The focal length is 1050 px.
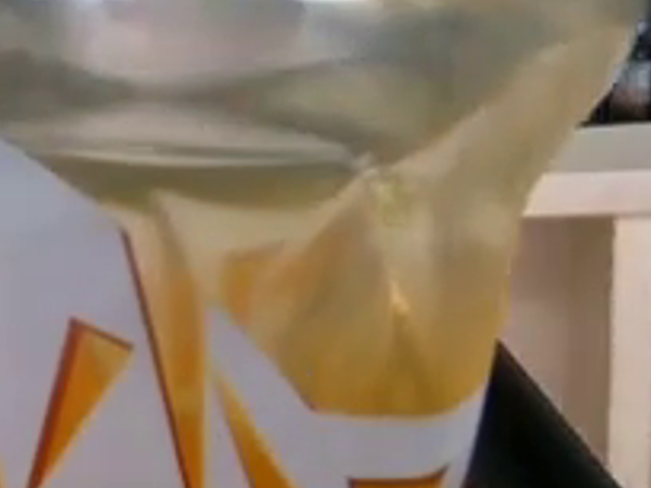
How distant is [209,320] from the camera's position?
76mm

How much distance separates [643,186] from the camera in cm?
50.4

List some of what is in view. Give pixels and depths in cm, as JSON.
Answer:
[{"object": "orange bottle", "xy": [212, 320], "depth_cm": 7.6}]

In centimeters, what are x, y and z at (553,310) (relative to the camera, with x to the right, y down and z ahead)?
(10.8, 3.4, 56.5)

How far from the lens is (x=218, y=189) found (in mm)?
75

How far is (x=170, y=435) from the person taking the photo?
7.7 centimetres

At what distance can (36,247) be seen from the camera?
0.240ft

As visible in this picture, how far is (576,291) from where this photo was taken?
0.54 metres

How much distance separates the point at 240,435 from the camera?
78 millimetres

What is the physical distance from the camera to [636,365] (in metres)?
0.52
